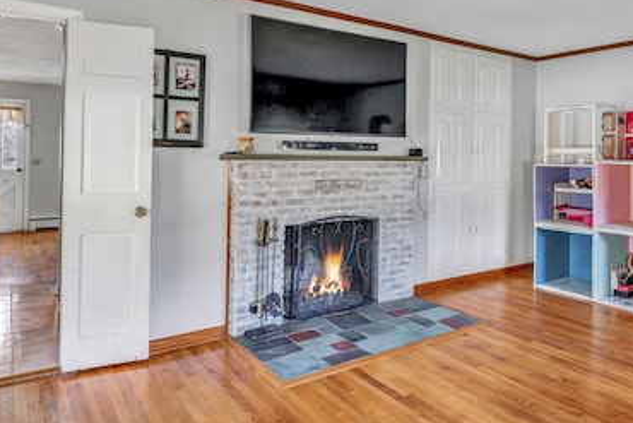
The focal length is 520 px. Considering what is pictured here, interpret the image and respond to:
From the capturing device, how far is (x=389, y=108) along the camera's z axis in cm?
449

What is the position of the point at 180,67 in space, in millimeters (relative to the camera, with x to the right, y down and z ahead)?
(-886, -969, 3572)

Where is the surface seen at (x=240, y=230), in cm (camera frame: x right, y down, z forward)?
(-52, 13, 382)

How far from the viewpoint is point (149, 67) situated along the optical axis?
3.28 meters

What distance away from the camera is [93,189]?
10.7ft

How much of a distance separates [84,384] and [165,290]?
706mm

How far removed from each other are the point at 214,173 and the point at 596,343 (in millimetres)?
2929

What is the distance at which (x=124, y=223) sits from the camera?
10.9 ft

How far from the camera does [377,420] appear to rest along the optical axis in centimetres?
260

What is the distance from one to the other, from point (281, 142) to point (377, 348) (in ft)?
5.48

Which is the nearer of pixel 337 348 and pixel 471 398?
pixel 471 398

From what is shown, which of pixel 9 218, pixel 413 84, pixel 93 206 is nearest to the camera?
pixel 93 206

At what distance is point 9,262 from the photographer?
6557 mm

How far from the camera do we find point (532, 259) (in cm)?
571

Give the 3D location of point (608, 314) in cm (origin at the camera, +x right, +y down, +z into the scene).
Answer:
(245, 87, 407)

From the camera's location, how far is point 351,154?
4.22m

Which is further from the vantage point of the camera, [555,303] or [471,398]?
[555,303]

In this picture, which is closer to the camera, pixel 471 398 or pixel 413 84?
pixel 471 398

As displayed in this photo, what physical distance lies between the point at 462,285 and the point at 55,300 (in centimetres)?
368

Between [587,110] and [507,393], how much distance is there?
133 inches

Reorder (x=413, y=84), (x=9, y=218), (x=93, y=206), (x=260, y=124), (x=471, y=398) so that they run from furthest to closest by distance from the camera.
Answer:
(x=9, y=218)
(x=413, y=84)
(x=260, y=124)
(x=93, y=206)
(x=471, y=398)

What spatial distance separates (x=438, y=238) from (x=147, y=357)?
2706mm

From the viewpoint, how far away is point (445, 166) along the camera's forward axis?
192 inches
